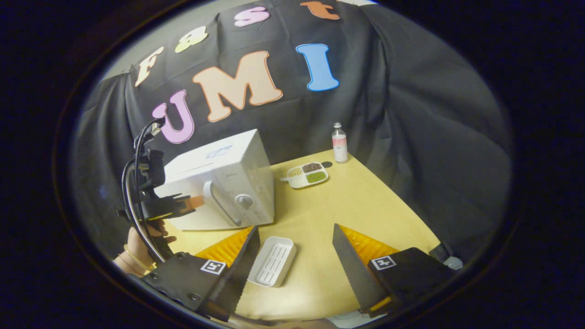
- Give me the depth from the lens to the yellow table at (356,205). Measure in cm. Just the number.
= 39.7
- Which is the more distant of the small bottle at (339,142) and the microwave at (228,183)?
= small bottle
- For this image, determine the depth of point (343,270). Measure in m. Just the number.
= 0.235
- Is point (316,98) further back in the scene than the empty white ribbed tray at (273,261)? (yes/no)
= Yes
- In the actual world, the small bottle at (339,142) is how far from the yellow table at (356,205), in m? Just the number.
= 0.302
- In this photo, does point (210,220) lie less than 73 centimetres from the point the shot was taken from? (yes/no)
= Yes
